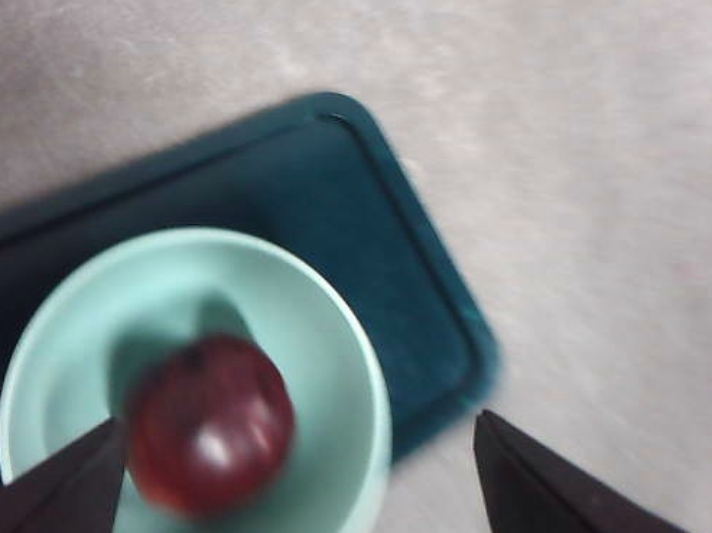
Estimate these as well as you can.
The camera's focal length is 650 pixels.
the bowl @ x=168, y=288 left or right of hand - Left
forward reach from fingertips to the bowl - 14.3cm
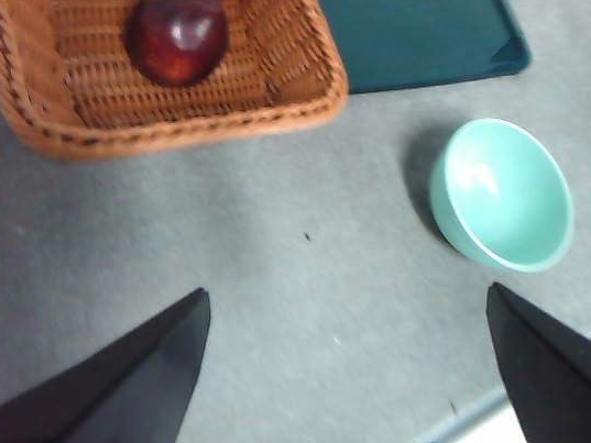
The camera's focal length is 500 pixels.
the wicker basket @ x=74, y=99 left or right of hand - Left
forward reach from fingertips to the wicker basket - 20.2cm
